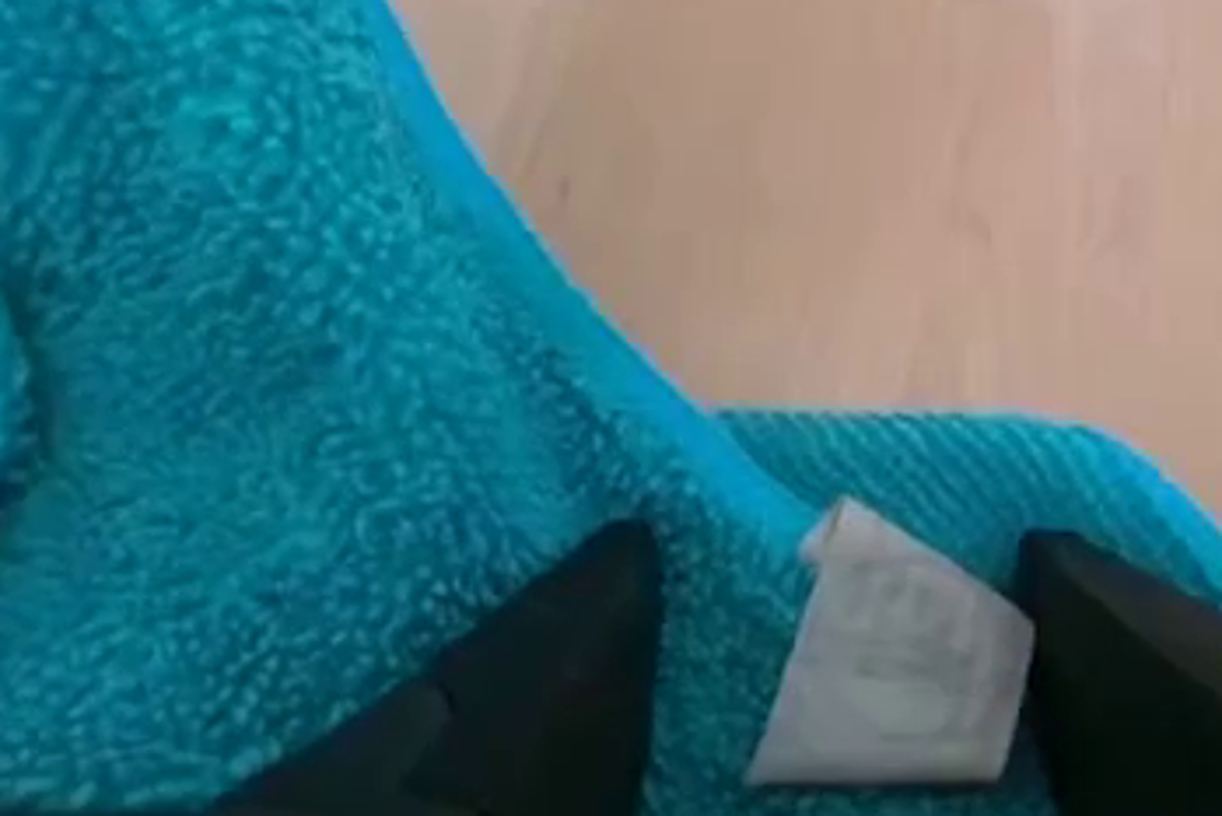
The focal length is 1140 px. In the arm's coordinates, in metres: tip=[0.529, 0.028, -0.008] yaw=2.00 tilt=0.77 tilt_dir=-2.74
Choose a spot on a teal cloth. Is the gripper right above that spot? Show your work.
Teal cloth: at (124, 393)
Going straight down, the gripper lands at: (825, 611)
Offset right in the picture: about -0.059 m
Offset up in the picture: about 0.012 m
Picture right, in the arm's axes = (cos(yaw), sin(yaw)) = (cos(2.00), sin(2.00)) = (-0.416, 0.909)
Picture up, in the arm's axes = (-sin(yaw), cos(yaw)) = (-0.909, -0.416)
Move = offset right * picture right + offset up * picture up = -0.059 * (-0.416, 0.909) + 0.012 * (-0.909, -0.416) = (0.014, -0.059) m
New position = tip + move = (0.529, 0.028) + (0.014, -0.059) = (0.543, -0.031) m
Distance to move = sqrt(0.014^2 + (-0.059)^2) = 0.061 m
Lined up (within 0.02 m)? 0.061 >= 0.02, so no
